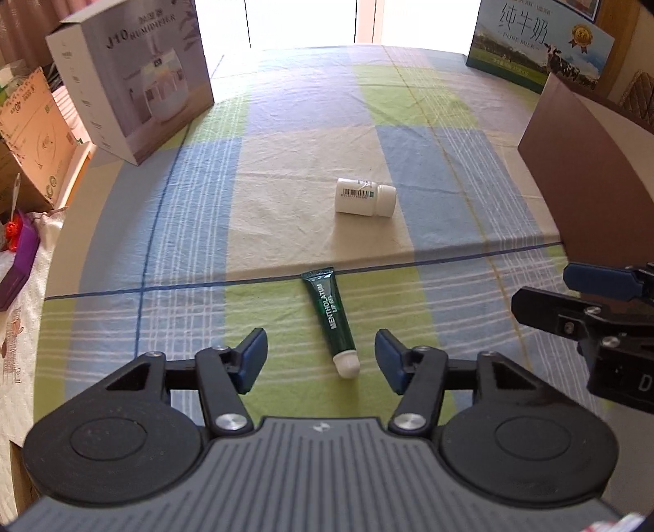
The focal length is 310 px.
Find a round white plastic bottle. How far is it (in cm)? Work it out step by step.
Pixel: (366, 198)
Edge pixels: (335, 194), (395, 202)
Size in the image = sqrt((395 - 335)^2 + (202 - 194)^2) = 61 px
Real size: about 4.7 cm
Distance from the camera = focal length * real size / size in the image = 310 * 4.7 / 61 = 23.9 cm
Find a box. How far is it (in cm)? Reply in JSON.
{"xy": [130, 61], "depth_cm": 19.7}
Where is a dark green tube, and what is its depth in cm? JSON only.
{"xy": [321, 281], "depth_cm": 21.2}
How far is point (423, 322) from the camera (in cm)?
20.0
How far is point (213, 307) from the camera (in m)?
0.205
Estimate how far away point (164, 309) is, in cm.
20.2
